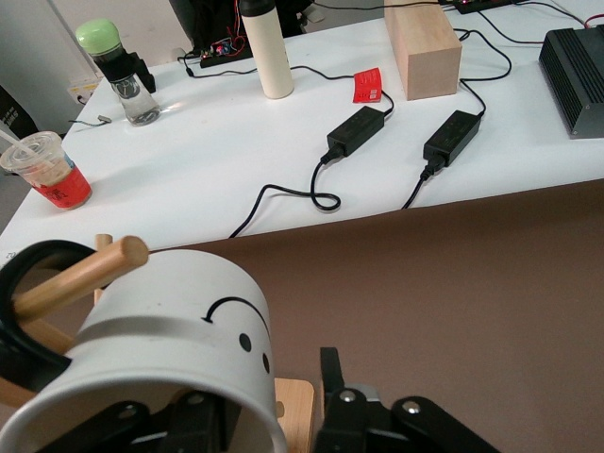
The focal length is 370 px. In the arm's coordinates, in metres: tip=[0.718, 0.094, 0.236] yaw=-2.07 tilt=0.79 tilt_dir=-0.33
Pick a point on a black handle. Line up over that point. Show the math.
Black handle: at (30, 365)
Spot straight below the gripper: (282, 368)
Error right in the picture ≈ -0.062 m
Error up in the picture ≈ -0.018 m
Picture right, in the arm's axes = (cos(yaw), sin(yaw)) = (cos(-2.07), sin(-2.07)) = (-0.479, -0.878)
Picture up, in the arm's axes = (-sin(yaw), cos(yaw)) = (0.878, -0.479)
Move = error right × picture right + error up × picture up = -0.062 × (-0.479, -0.878) + (-0.018) × (0.878, -0.479) = (0.014, 0.063) m
Target = tip + move = (0.718, 0.094) + (0.014, 0.063) = (0.732, 0.157) m
Length of the move = √(0.014² + 0.063²) = 0.065 m
Lined up already (within 0.02 m)? 0.065 ≥ 0.02, so no
